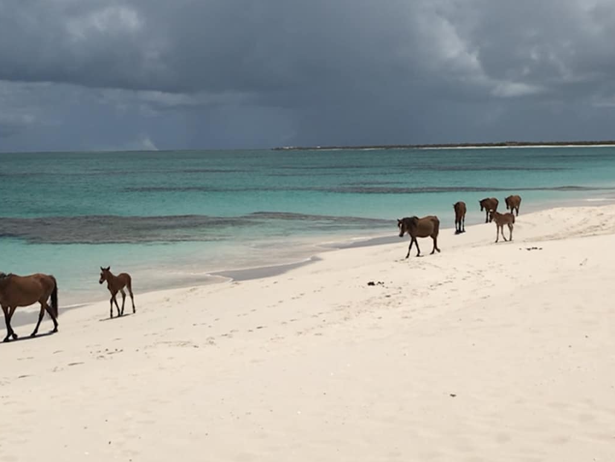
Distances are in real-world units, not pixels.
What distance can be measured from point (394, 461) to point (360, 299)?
24.3 ft

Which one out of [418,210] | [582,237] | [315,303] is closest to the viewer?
[315,303]

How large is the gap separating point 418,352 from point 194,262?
45.8 feet

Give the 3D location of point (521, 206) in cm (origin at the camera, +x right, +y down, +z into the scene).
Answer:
(1221, -139, 3768)

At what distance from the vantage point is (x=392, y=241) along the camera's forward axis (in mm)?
25064

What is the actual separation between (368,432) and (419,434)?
0.47 m

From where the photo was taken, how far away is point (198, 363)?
9.02 m

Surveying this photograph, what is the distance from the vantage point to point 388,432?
6.04 m

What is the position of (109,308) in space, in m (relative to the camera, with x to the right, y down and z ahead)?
(-4.65, 1.81, 15.17)

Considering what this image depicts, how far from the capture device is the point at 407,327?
10.4m

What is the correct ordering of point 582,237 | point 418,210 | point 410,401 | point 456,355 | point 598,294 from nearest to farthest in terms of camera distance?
1. point 410,401
2. point 456,355
3. point 598,294
4. point 582,237
5. point 418,210

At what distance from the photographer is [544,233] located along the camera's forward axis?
23898 mm

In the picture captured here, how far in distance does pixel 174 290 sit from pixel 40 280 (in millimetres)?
4185

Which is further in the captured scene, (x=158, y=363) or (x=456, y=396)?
(x=158, y=363)

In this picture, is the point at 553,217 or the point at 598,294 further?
the point at 553,217

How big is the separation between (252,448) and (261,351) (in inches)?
143

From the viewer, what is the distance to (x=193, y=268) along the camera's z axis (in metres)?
20.4

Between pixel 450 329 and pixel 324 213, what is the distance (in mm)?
28171

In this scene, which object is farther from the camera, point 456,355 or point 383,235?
point 383,235

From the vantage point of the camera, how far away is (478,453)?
5.48 meters

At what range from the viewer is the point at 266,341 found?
10.2 m

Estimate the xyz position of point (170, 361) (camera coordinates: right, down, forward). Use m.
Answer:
(-1.95, 1.86, 9.27)

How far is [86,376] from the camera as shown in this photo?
875 cm
